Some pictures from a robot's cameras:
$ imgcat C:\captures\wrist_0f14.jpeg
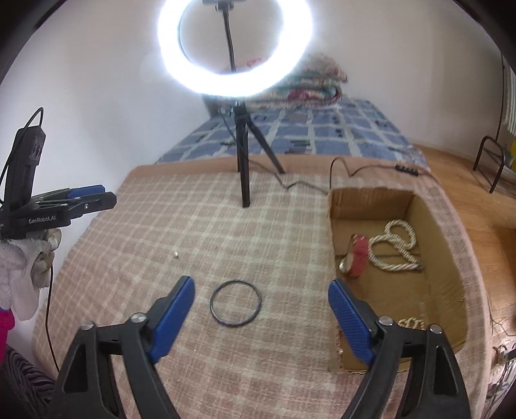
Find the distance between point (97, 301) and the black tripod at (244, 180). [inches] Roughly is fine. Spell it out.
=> Fifteen inches
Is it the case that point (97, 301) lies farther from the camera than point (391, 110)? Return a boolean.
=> False
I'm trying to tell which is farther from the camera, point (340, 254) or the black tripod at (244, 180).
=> The black tripod at (244, 180)
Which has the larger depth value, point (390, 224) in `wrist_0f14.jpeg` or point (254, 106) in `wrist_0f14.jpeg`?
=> Point (254, 106) in `wrist_0f14.jpeg`
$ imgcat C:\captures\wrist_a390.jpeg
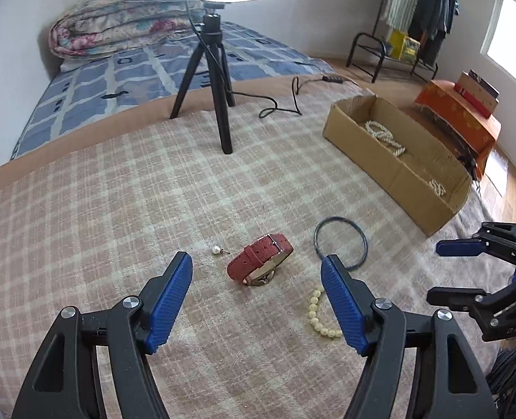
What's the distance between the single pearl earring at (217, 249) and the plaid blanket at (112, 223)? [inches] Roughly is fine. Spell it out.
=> Five inches
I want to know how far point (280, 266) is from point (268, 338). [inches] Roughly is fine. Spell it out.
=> Three inches
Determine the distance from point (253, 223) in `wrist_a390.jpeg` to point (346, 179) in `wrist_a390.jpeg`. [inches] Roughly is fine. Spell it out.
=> Six inches
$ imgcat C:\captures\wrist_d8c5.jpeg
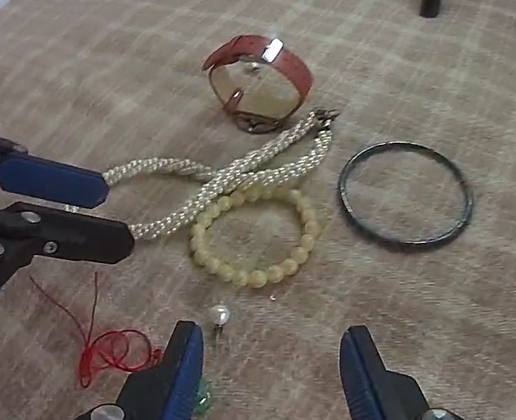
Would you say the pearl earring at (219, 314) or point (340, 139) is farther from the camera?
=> Point (340, 139)
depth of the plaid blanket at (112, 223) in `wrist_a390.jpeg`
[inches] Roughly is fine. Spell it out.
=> Nine inches
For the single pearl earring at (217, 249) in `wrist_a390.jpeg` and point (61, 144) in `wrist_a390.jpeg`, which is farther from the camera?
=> Point (61, 144) in `wrist_a390.jpeg`
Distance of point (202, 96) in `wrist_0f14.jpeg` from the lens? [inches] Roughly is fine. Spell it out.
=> Thirty-seven inches
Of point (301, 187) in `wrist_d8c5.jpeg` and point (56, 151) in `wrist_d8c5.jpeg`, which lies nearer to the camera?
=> Point (301, 187) in `wrist_d8c5.jpeg`
